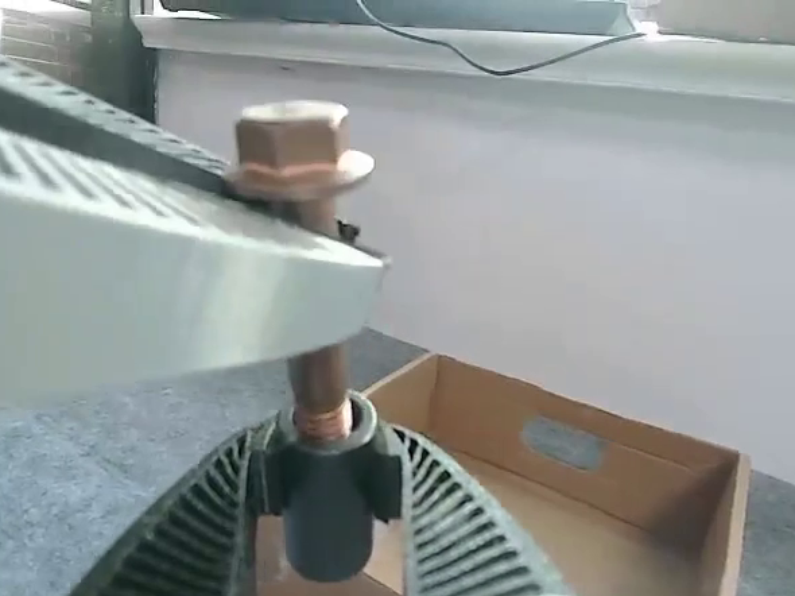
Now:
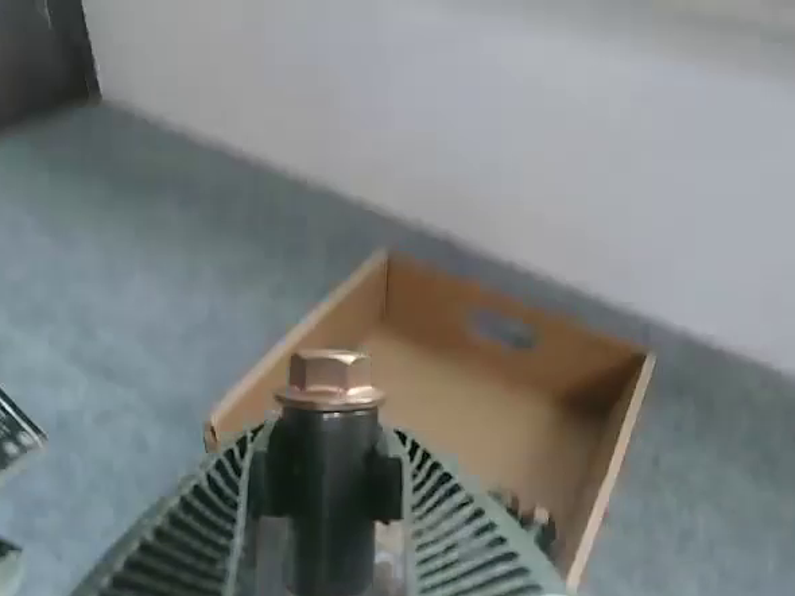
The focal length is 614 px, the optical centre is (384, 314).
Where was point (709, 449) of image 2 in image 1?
out of view
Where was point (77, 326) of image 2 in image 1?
[104, 426]
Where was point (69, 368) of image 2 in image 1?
[86, 462]
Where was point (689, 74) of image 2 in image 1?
[733, 197]
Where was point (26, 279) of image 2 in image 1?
[61, 385]
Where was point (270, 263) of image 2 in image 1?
hidden
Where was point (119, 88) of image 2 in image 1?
hidden
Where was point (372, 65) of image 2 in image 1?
[423, 217]
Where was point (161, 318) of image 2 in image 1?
[193, 425]
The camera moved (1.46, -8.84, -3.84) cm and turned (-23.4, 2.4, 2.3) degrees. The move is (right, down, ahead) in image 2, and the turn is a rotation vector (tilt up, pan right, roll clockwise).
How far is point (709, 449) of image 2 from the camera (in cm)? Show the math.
Same point in image 1: out of view, so can't triangulate
Depth: about 38.5 cm
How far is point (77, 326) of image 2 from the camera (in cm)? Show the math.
Same point in image 1: (104, 426)
Lens distortion: small
Without the rotation = (104, 426) rotated by (23.4, -2.4, -2.3) degrees = (70, 183)
Disparity in y = 183 - 326 = -143 px
Pixels from centre = 183 - 314 = -131 px
Depth = (focal length * move down - pixels from centre * move ahead) / disparity = (614 * (-8.84) - (-131) * (-3.84)) / (-143) = (-5427.76 - 503.04) / (-143) = -5930.8 / (-143) = 41.5 cm
